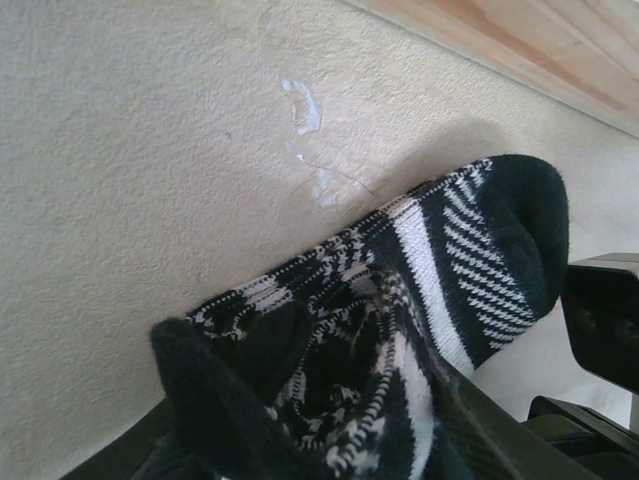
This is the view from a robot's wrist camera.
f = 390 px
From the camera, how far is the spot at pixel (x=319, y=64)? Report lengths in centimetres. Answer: Estimated at 10 cm.
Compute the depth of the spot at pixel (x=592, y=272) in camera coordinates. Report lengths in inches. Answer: I'd estimate 5 in.
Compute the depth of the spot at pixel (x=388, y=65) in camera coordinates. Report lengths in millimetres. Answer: Roughly 116 mm from the viewpoint.
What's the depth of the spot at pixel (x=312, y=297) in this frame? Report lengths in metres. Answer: Somewhere near 0.10 m.
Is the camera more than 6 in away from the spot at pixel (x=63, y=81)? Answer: no
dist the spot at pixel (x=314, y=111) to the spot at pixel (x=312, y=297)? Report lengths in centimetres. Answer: About 5 cm, straight-line.
